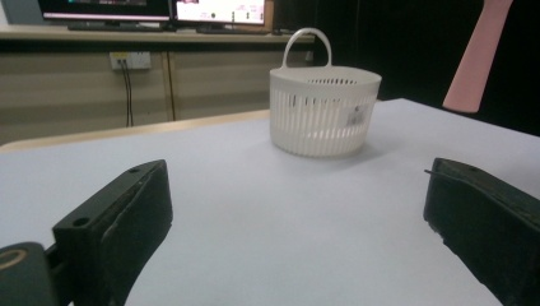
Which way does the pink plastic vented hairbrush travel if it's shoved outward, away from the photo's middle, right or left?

Right

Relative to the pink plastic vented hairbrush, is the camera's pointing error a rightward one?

No

